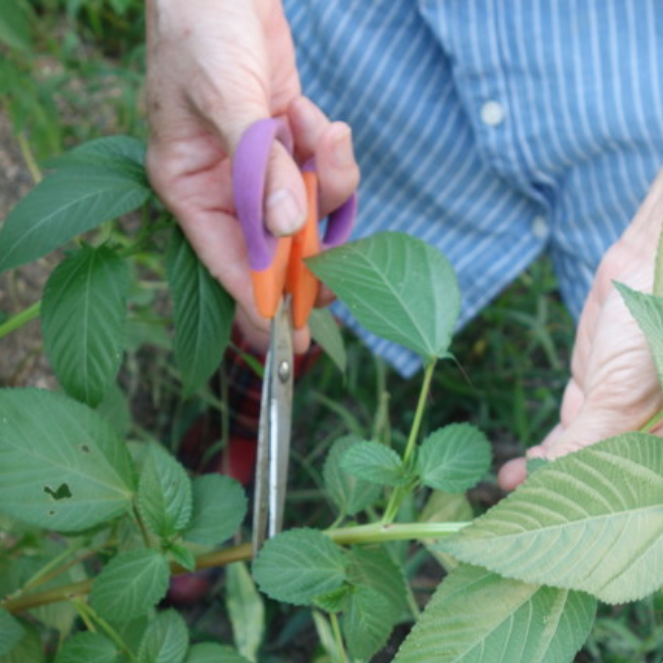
Check the length of the metal scissor blade at 273,428. Report lengths in centimetres.
11

Need to know how long the scissors is before moving on. Report lengths in centimetres.
18

Can you tell how far the scissors is from the camera? Report lengths in centimetres.
77

